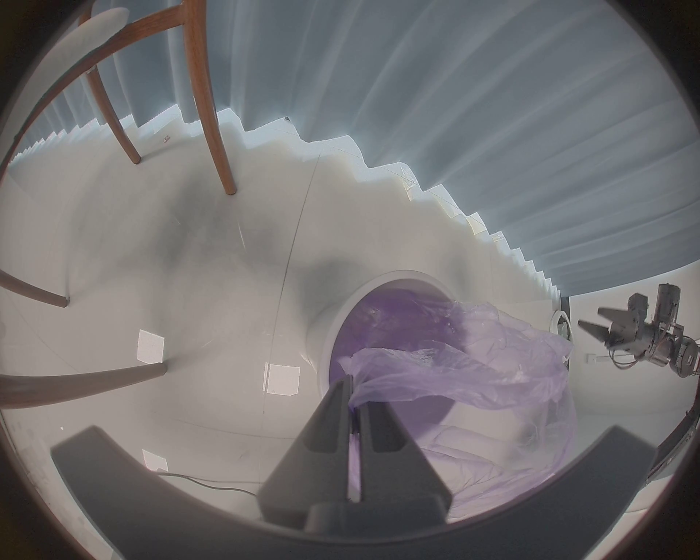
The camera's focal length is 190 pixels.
Q: Which one is deeper in the image, pixel [479, 190] or pixel [291, 299]?
A: pixel [479, 190]
Q: Quick one: depth of pixel [247, 359] (cm)?
A: 34.6 cm
Q: is pixel [319, 222] closer than 80 cm to the camera
A: yes
Q: For the log: distance between pixel [284, 361] and pixel [291, 299] (cm)?
A: 13.5 cm
Q: From where this photo was taken, how far away is pixel [284, 361] (cm)?
A: 37.3 cm
Q: What depth does the camera see pixel [257, 404] at (cm)?
A: 33.3 cm
Q: Pixel [235, 302] is how far from the camera (cm)?
A: 35.9 cm
Q: Kindly provide the distance between pixel [257, 404] and pixel [479, 190]. [cm]
A: 89.6 cm
